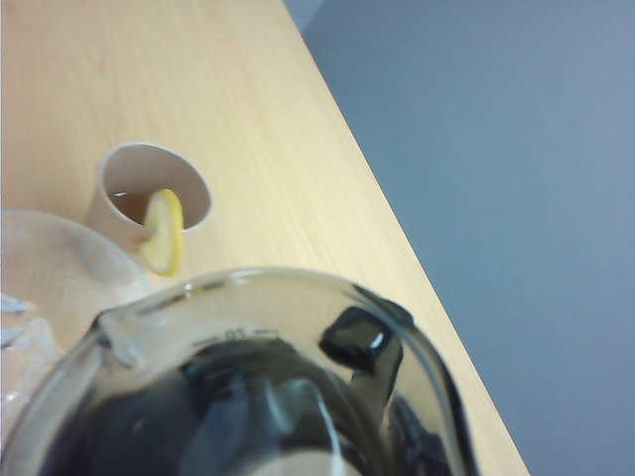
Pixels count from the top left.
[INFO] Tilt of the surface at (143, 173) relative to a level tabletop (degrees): 87
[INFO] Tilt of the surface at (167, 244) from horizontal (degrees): 90
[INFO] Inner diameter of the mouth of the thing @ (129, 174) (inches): 3
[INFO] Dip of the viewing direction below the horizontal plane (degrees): 37
